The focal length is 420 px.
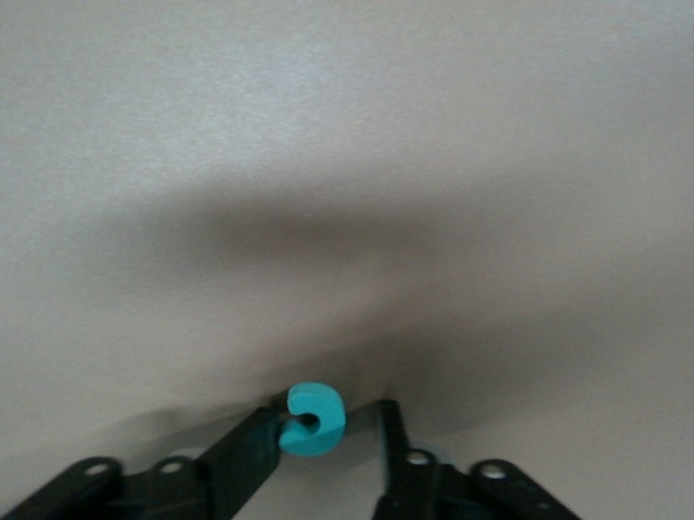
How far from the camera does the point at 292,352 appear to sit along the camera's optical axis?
0.147 m

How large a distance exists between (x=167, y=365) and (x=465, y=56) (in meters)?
0.142

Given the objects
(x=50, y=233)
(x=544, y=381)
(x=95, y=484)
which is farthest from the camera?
(x=544, y=381)

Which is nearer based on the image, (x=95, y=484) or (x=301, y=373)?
(x=95, y=484)

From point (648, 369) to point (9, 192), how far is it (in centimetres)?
23.4

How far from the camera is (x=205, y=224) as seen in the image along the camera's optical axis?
13.5 cm

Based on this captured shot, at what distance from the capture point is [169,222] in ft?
0.437

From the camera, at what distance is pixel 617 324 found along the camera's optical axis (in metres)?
0.160

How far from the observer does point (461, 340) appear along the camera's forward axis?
0.503 ft

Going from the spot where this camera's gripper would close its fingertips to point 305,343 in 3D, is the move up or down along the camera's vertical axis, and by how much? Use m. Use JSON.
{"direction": "up", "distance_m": 0.035}

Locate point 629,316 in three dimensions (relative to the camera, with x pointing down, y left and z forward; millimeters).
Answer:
(20, -107, 160)

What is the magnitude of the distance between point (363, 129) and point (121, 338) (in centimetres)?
10.5

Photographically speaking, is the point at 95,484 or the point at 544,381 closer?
the point at 95,484

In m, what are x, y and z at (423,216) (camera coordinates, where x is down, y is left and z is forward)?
(-0.016, -0.025, 0.143)

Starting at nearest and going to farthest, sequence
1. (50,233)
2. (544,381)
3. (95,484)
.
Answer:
1. (95,484)
2. (50,233)
3. (544,381)

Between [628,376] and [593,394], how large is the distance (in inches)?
0.62

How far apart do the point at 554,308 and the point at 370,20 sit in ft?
0.387

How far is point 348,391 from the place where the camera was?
0.499ft

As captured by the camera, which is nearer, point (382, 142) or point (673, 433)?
point (382, 142)

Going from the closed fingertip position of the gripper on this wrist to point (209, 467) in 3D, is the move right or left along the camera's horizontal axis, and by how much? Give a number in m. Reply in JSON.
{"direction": "left", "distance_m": 0.027}

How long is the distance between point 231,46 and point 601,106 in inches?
4.85

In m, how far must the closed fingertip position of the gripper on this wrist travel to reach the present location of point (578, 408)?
0.101

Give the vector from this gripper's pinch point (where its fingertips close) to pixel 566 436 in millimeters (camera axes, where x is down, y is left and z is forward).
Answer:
(6, -97, 3)

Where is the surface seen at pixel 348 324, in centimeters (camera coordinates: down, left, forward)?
(2.1, 0.1, 14.7)

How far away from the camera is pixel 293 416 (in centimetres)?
15.1

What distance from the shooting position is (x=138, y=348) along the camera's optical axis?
0.140 metres

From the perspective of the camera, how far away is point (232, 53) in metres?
0.126
